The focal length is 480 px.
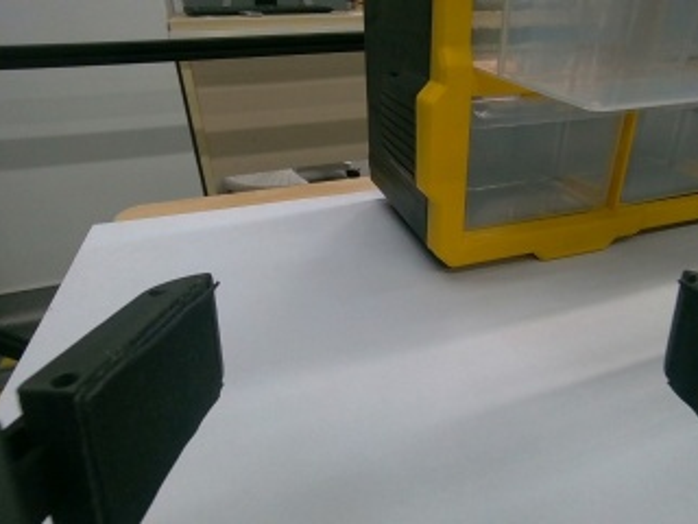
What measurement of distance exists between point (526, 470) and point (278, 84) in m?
1.33

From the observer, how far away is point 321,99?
4.570ft

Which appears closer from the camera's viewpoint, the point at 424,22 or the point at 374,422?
the point at 374,422

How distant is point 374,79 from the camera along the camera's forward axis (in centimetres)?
34.7

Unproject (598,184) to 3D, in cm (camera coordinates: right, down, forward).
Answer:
(16.7, -5.2, 30.3)

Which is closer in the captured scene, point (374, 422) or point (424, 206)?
point (374, 422)

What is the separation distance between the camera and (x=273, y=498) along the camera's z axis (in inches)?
6.69

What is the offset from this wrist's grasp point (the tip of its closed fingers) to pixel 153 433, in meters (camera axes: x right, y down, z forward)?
(-0.049, 0.019, -0.037)

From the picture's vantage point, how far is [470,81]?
23.5 centimetres

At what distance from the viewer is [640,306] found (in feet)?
0.83

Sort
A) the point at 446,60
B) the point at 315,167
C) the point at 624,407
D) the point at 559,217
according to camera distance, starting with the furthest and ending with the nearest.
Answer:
the point at 315,167
the point at 559,217
the point at 446,60
the point at 624,407

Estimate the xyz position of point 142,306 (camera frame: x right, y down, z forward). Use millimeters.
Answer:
(-35, 8, 84)

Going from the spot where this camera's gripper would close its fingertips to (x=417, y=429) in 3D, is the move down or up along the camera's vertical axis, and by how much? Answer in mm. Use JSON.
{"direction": "down", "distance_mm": 61}

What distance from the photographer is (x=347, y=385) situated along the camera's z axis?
0.22m

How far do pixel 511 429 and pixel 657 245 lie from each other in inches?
8.42

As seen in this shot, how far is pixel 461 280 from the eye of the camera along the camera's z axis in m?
0.29

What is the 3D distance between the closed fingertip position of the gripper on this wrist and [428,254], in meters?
0.21

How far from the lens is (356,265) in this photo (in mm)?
316

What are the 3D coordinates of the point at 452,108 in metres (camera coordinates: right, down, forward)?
(0.053, -0.079, 0.239)

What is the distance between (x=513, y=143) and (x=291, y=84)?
3.903 ft

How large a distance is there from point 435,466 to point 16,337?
130.7cm

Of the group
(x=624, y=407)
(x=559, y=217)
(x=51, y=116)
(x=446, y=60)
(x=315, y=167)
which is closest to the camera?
(x=624, y=407)

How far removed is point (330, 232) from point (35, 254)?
129.1 cm

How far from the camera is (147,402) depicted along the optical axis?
74mm

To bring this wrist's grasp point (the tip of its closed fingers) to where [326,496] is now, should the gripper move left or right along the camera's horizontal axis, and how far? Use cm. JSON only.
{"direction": "left", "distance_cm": 2.8}

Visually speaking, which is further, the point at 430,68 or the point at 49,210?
the point at 49,210

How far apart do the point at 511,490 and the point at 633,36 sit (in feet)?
0.56
